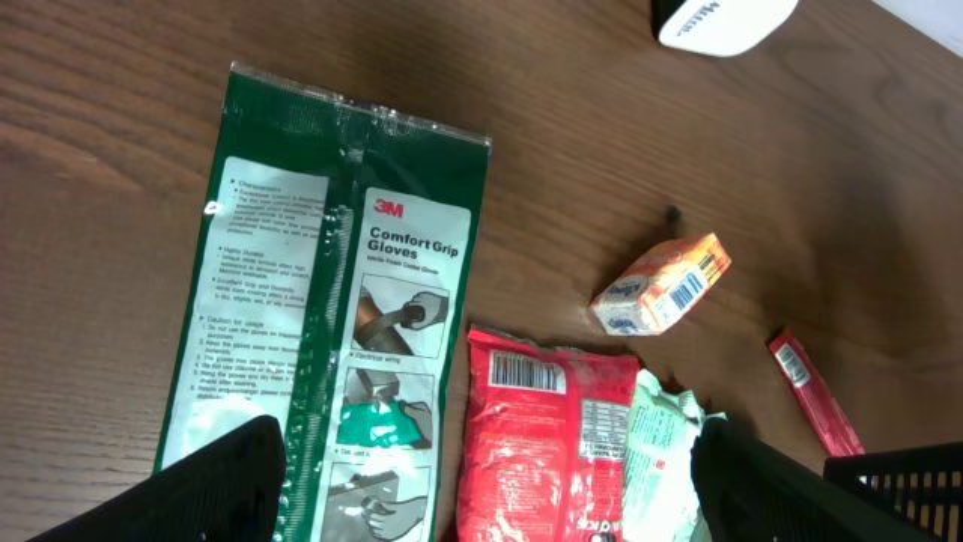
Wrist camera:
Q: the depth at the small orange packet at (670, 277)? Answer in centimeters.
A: 28.0 cm.
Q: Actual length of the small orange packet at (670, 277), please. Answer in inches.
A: 3.4 in.
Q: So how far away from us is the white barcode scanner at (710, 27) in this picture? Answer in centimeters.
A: 33.6 cm.
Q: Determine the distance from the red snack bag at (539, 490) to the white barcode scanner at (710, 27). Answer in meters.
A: 0.321 m.
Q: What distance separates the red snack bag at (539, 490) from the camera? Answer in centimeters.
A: 25.7 cm.
